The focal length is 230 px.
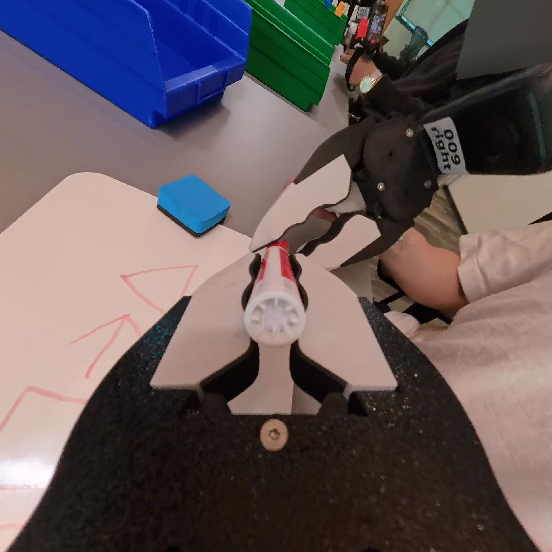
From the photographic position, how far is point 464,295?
1.231 feet

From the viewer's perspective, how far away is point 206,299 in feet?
0.30

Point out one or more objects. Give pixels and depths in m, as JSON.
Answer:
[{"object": "blue plastic bin", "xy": [149, 56], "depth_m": 0.205}, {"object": "triangle", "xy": [158, 283], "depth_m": 0.185}, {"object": "arrow", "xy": [125, 317], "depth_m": 0.165}, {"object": "white rounded-corner whiteboard", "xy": [74, 254], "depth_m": 0.169}, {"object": "green plastic bin", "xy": [286, 62], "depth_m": 0.521}, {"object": "grey table", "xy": [74, 134], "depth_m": 0.218}]

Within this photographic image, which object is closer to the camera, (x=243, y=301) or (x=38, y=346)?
(x=243, y=301)

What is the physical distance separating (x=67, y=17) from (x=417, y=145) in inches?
12.48

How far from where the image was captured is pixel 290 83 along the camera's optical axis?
55.3 centimetres

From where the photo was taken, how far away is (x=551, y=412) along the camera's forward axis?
0.617ft

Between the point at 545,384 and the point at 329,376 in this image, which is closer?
the point at 329,376

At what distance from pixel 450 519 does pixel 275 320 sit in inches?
1.96

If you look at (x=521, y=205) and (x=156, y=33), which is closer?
(x=156, y=33)

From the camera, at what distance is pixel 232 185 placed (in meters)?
0.28

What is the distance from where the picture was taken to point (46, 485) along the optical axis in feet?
0.38

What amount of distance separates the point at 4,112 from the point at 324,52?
749 mm

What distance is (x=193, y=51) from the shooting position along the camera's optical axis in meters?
0.35

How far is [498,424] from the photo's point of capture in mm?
200

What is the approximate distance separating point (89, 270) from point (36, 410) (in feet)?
0.29

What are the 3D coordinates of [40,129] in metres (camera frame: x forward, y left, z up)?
(0.205, 0.209, 0.130)

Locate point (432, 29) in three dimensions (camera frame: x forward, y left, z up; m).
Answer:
(4.299, -2.912, 4.572)
